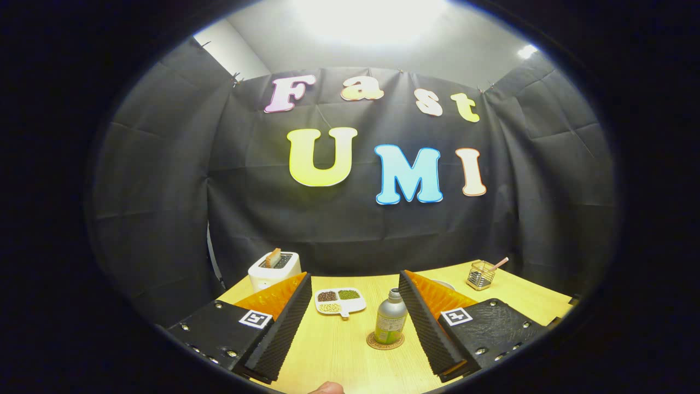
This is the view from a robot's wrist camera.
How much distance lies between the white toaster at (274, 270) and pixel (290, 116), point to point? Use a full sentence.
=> Measured in 3D, the distance from the white toaster at (274, 270) to pixel (290, 116) is 79.0cm.
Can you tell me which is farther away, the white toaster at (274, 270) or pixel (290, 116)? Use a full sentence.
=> Of the white toaster at (274, 270) and pixel (290, 116), the more distant from the viewpoint is pixel (290, 116).
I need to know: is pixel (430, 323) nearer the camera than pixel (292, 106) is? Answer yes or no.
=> Yes
